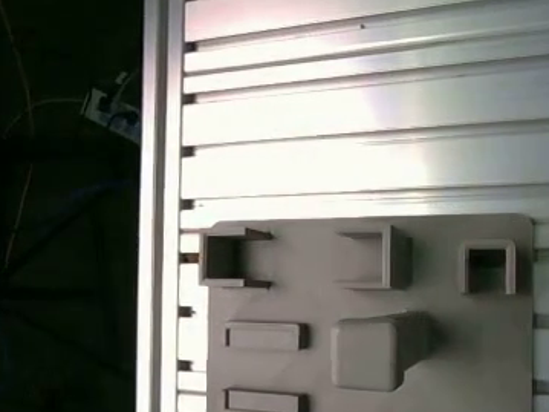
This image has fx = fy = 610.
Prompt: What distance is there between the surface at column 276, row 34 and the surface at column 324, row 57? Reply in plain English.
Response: It's about 4.1cm.

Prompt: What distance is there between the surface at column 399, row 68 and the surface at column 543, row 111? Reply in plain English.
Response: It's about 9.1cm.

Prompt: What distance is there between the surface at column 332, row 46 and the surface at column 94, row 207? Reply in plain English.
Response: It's about 115.2cm.

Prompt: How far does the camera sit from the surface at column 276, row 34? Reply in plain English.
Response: It's roughly 42.8cm from the lens.

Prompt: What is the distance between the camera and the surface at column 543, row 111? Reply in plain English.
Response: Its depth is about 35.0cm.

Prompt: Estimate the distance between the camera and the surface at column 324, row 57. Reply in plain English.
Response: Its depth is about 41.1cm.

